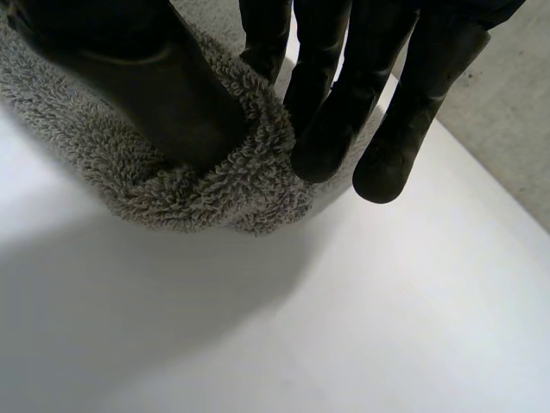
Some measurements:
What distance separates the spot at (279,320) from the camera? Use a full sentence. Answer: The distance between the lens and the spot at (279,320) is 14.7 cm.
distance from camera to the spot at (153,283)? Use a full sentence. Answer: The distance from the camera to the spot at (153,283) is 12.8 cm.
Please identify which of the spot at (543,230) and the spot at (40,399) is nearest the camera. Use a full sentence. Answer: Between the spot at (543,230) and the spot at (40,399), the one that comes first in depth is the spot at (40,399).
